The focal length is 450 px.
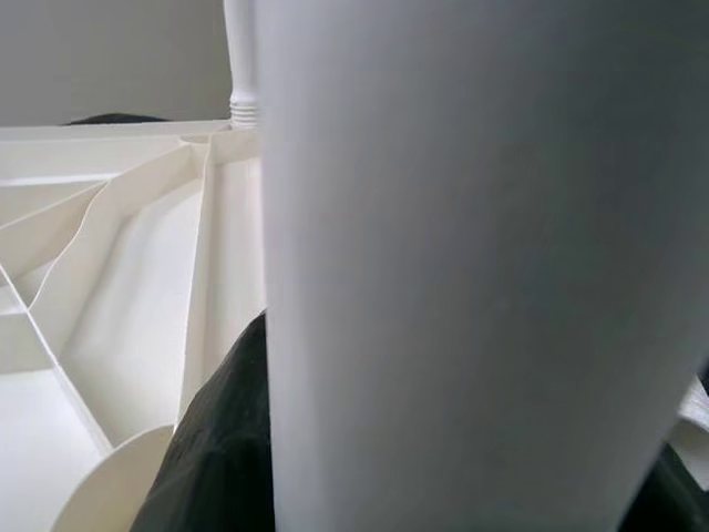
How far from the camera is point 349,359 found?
0.060m

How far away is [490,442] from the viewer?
0.060 metres

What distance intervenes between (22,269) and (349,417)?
35.2cm

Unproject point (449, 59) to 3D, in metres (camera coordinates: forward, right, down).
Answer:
(0.050, 0.011, -0.022)

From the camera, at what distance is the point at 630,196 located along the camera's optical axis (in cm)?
5.2

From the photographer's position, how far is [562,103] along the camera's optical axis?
0.163ft

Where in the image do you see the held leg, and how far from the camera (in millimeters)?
(465, 266), 56 millimeters

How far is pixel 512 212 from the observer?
0.053 metres

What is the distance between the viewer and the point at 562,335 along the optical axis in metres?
0.056

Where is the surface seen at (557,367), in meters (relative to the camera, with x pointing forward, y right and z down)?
(0.057, 0.026, 0.014)

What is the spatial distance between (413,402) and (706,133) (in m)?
0.046

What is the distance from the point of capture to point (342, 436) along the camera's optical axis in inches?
2.45

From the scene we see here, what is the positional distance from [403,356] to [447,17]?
4.1 centimetres

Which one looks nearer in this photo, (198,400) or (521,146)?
(521,146)

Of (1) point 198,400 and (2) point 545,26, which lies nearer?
(2) point 545,26

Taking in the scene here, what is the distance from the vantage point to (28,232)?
321 millimetres
